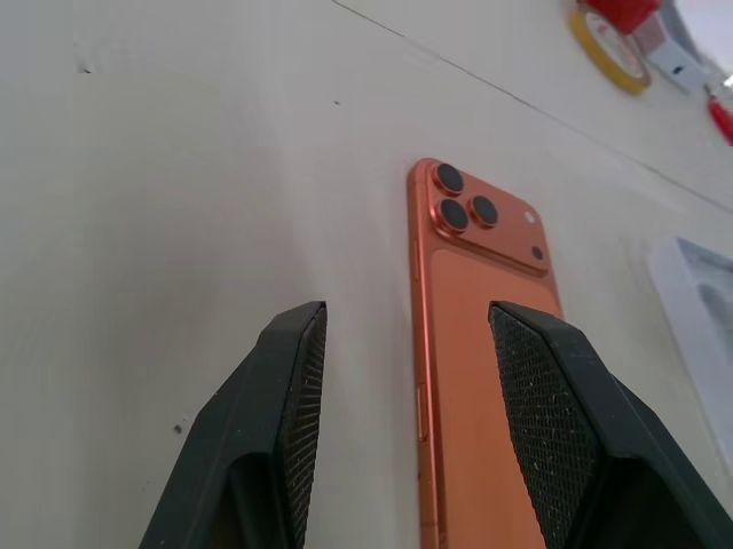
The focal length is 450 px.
**What's the camera's distance to pixel (171, 251), in cm?**
12.6 centimetres

**How far is pixel (249, 238) located from pixel (266, 92), in cm?**
6.8 centimetres

**Report the depth value at pixel (266, 92). Use cm.**
17.4 centimetres

**What's the z-distance of pixel (629, 74) from the camera, in cm?**
41.1 centimetres

**Find the distance between pixel (591, 380) and the camera. Use cm.**
6.7 centimetres

**I'm wondering how far pixel (504, 329) is from pixel (667, 184). Use cm.**
35.4 centimetres

**Let me know the depth of pixel (249, 238). Use cm.**
14.1 centimetres

